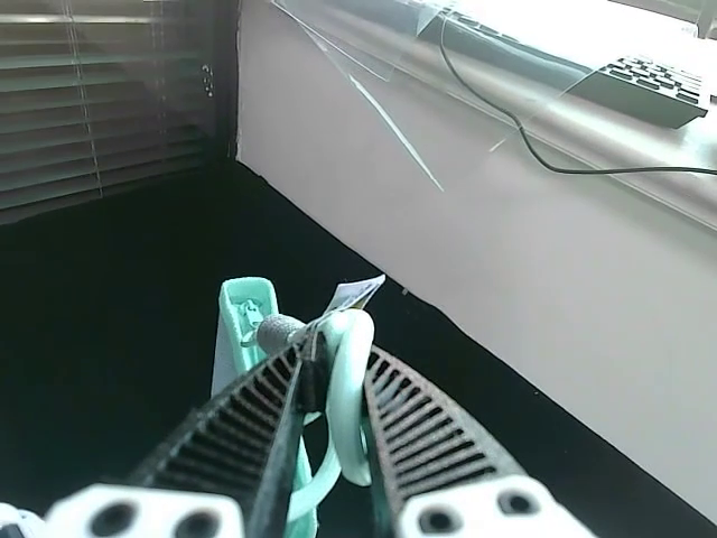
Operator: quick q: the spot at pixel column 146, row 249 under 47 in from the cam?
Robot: yep
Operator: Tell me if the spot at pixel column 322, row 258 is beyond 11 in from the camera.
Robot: yep
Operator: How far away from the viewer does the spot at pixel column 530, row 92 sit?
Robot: around 14.6 in
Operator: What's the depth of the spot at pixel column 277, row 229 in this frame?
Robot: around 25.5 in
